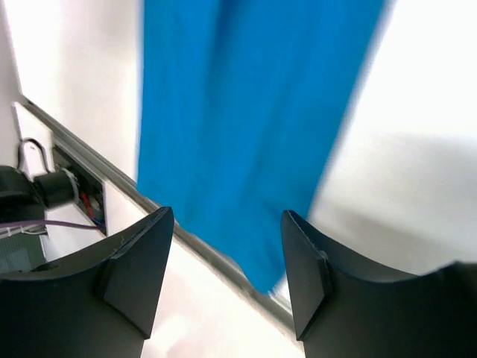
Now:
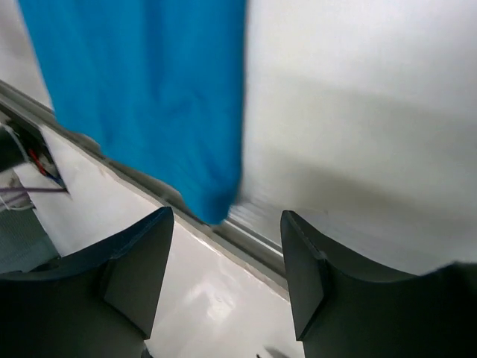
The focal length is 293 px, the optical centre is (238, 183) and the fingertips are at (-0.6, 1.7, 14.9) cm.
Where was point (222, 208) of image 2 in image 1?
[270, 282]
